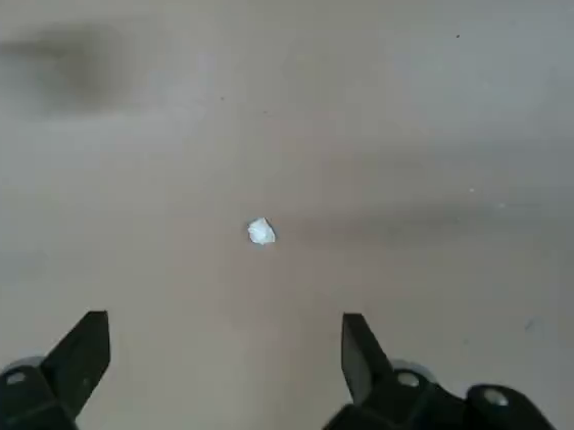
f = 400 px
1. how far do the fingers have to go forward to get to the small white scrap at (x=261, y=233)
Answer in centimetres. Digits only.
36.4
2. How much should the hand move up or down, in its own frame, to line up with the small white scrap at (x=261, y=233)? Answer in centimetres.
5.2 down
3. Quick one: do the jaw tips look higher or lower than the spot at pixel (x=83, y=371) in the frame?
higher
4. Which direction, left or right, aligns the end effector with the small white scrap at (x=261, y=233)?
right
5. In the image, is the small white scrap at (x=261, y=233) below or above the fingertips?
above
